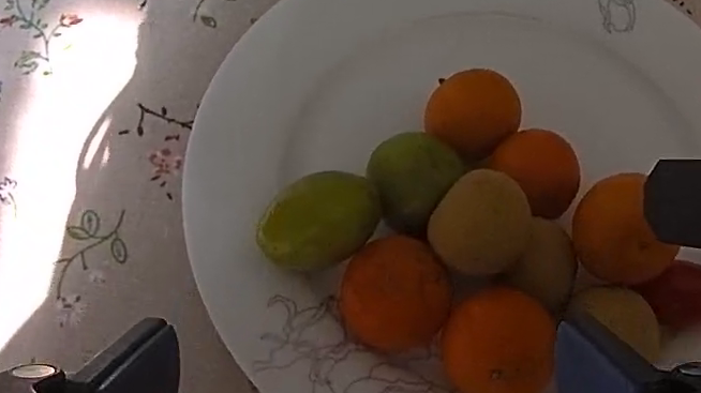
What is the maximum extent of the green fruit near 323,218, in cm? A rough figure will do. 4 cm
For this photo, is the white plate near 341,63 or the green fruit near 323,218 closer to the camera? the green fruit
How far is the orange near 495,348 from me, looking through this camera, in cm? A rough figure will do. 20 cm
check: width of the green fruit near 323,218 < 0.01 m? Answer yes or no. no
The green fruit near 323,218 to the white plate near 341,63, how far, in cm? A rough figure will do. 7 cm
